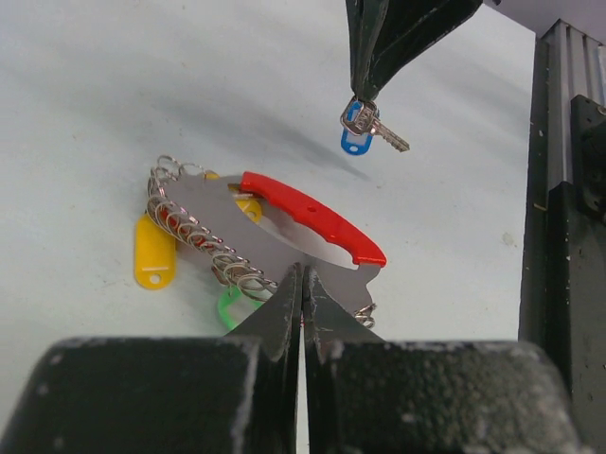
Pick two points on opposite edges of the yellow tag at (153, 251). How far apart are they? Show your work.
Real size ≈ 2.2 cm
Opposite edges: (135, 251), (175, 251)
Size in pixels = 175 - 135 = 40 px
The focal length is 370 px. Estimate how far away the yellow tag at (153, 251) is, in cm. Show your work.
Distance from the camera = focal length × real size / size in pixels = 370 × 2.2 / 40 = 20.4 cm
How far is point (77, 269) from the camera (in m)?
0.204
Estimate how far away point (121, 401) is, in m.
0.031
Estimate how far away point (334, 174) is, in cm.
29.2
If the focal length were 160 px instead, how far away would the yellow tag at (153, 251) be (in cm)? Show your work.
Distance from the camera = focal length × real size / size in pixels = 160 × 2.2 / 40 = 8.8 cm
